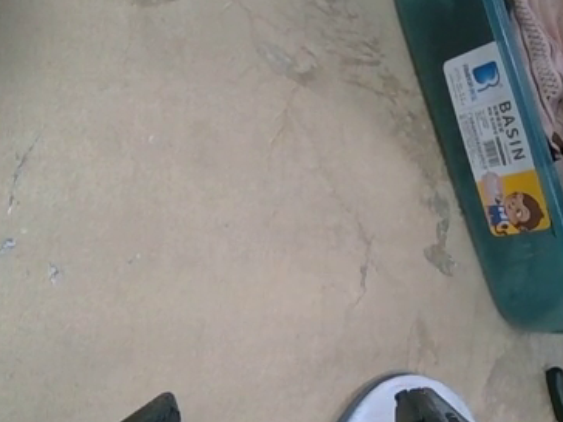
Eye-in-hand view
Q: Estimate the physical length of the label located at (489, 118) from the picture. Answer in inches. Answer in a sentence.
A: The length of the label located at (489, 118) is about 4.9 in.
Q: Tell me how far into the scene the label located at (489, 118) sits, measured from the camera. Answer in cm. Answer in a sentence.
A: In this image, the depth of the label located at (489, 118) is roughly 43.4 cm.
